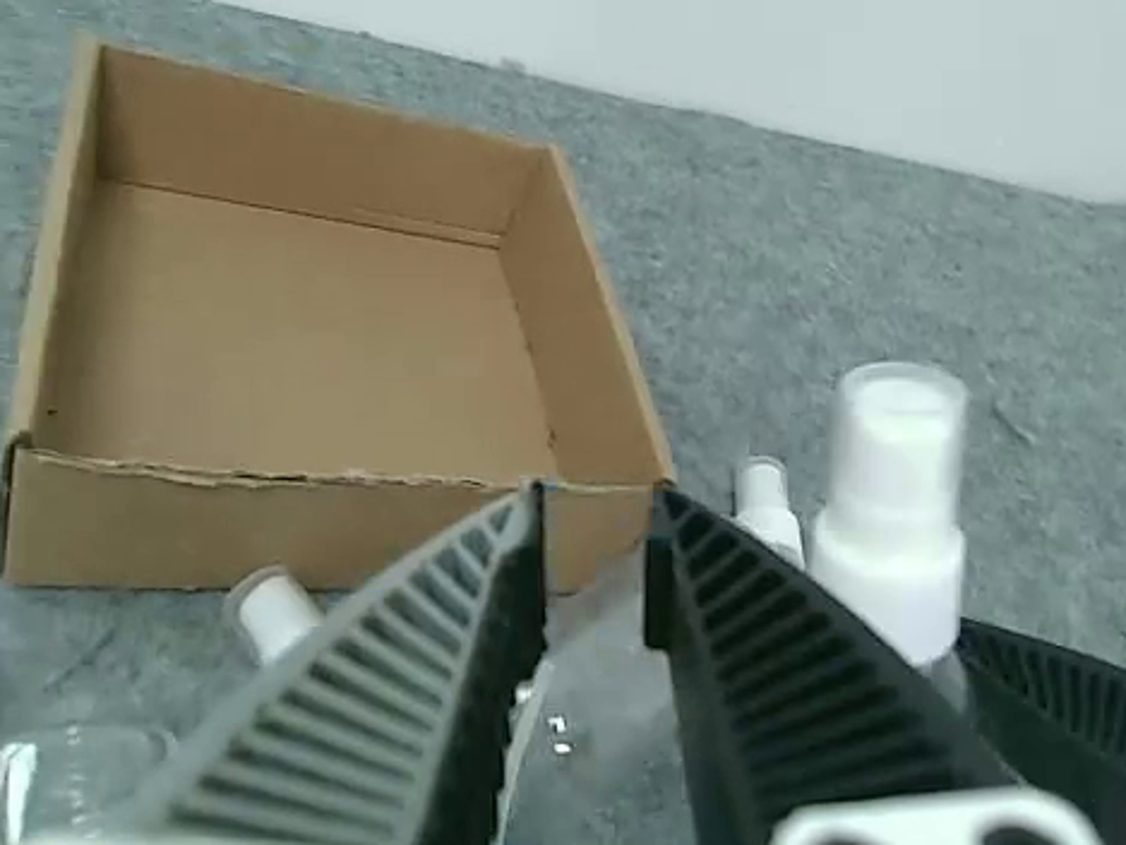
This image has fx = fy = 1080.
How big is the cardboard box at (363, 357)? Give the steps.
Real size ≈ 15.7 cm
Edge pixels: (28, 308), (650, 399)
Apparent size = √((650 − 28)² + (399 − 308)²) = 629 px
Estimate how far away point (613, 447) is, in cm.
32.0
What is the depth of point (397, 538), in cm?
28.7
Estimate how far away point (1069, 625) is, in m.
0.391
